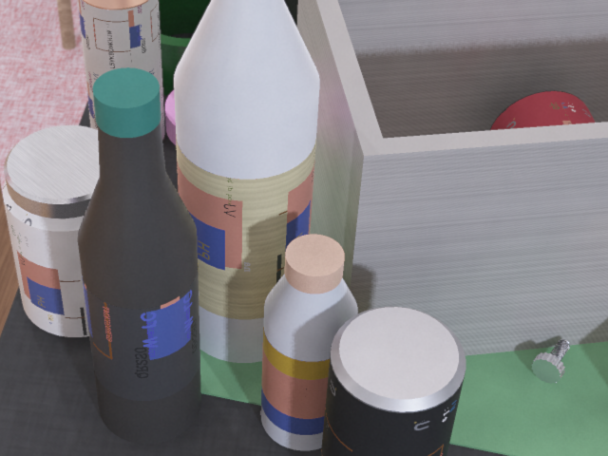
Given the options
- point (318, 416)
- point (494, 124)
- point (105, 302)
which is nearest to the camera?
point (105, 302)

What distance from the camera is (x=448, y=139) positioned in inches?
23.99

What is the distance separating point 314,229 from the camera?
77.4 cm

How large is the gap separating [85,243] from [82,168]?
0.094 metres

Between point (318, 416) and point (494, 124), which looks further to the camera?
point (494, 124)

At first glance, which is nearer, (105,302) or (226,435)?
(105,302)

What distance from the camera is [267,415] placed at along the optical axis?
0.667 m

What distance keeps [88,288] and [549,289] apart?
10.73 inches

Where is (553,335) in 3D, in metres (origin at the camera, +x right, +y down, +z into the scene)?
(0.154, 0.067, 0.727)

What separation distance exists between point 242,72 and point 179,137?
6.5 centimetres

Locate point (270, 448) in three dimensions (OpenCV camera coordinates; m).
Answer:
(-0.019, 0.126, 0.673)

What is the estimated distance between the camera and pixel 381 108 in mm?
823

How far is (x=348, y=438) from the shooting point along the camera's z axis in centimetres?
57.9

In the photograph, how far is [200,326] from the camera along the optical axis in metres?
0.705

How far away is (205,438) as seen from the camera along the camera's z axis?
676mm

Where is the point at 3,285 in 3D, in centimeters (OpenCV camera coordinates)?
(-42.7, 8.2, 166.8)

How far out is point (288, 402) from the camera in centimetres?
64.3

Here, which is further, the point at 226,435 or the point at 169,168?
the point at 169,168

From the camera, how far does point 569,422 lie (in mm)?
694

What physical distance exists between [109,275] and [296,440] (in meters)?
0.160

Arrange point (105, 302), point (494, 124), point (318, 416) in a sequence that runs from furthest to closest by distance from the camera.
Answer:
point (494, 124) > point (318, 416) > point (105, 302)

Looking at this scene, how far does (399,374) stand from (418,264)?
0.114 meters

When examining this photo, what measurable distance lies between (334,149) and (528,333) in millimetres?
169
